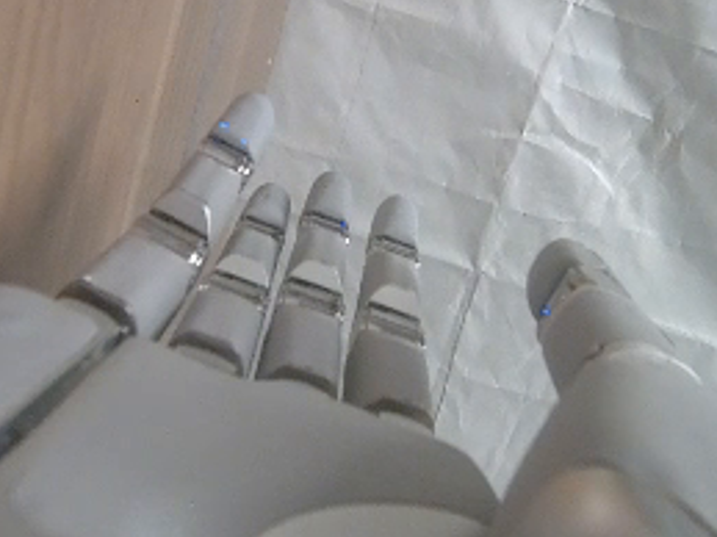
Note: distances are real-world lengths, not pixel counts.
Straight-line distance, the spot at pixel (84, 189) to the spot at pixel (87, 112): 2.6 centimeters.
The camera is separated from the spot at pixel (84, 189) by 19.6 centimeters.
The camera sees the spot at pixel (87, 112) at a depth of 18.0 centimeters.
